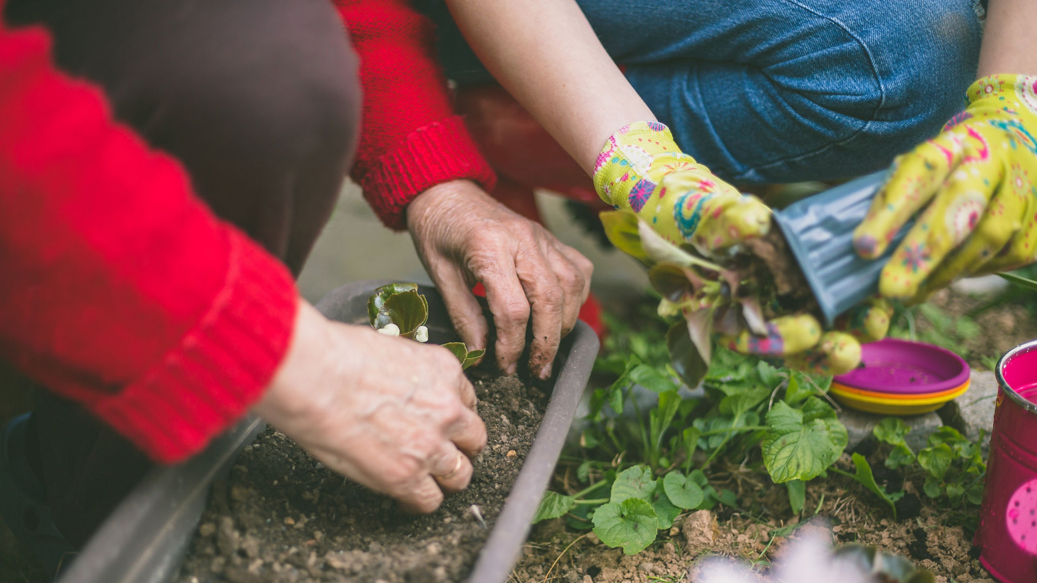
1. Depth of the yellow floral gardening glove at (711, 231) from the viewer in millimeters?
466
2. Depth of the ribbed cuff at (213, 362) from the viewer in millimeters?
385
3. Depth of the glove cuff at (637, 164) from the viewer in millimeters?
557
